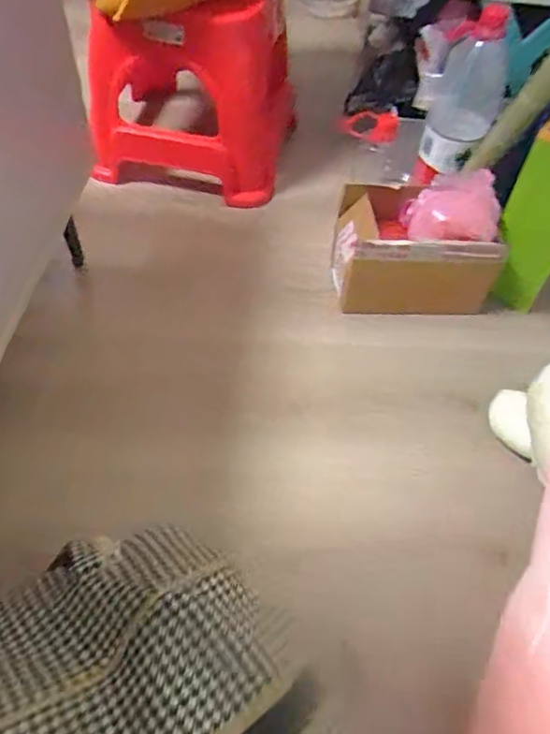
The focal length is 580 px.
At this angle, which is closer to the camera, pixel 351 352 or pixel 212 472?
pixel 212 472

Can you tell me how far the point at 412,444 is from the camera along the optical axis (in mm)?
678

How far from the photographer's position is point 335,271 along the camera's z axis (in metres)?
0.832

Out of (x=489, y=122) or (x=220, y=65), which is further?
(x=220, y=65)

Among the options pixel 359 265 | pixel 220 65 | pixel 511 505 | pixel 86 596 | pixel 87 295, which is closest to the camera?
pixel 86 596

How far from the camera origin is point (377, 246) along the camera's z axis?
72.1 cm

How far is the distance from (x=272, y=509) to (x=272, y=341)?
0.236 m

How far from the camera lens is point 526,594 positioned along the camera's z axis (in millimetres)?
508

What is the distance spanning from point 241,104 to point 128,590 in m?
0.933

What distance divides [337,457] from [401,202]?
14.16 inches

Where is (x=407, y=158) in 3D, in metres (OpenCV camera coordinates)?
(0.199, -0.312, 0.866)

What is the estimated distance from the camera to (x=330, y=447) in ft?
2.225

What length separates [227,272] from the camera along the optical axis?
88.4cm

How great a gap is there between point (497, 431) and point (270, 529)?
28.7 centimetres

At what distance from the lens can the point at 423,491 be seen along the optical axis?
65.2 cm

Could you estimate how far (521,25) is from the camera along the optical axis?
26.90 inches

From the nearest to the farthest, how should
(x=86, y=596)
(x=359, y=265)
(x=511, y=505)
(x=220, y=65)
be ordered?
(x=86, y=596)
(x=511, y=505)
(x=359, y=265)
(x=220, y=65)

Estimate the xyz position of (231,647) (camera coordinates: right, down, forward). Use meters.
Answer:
(-0.024, 0.155, 0.319)

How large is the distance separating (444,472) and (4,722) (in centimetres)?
49.9

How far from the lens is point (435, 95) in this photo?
0.825m

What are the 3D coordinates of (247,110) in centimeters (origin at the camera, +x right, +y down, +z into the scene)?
(-5.0, -46.6, 105.1)

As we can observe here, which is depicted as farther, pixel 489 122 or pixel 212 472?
pixel 489 122

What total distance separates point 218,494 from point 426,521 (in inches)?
9.23
